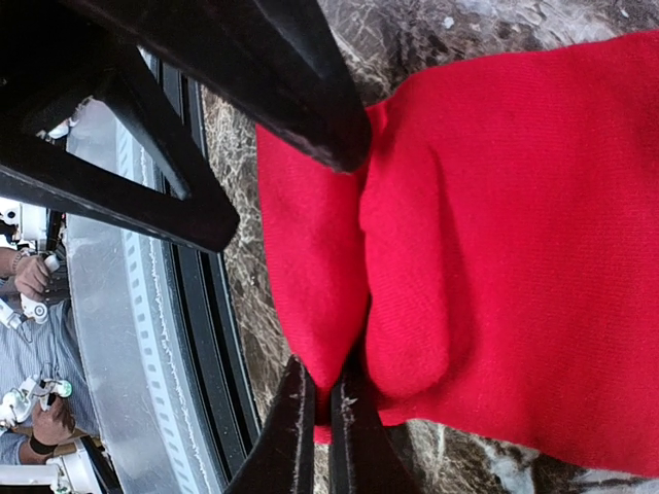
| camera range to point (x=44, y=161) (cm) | 5 |
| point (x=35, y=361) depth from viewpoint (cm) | 68 |
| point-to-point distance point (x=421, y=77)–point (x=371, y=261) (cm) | 4 |
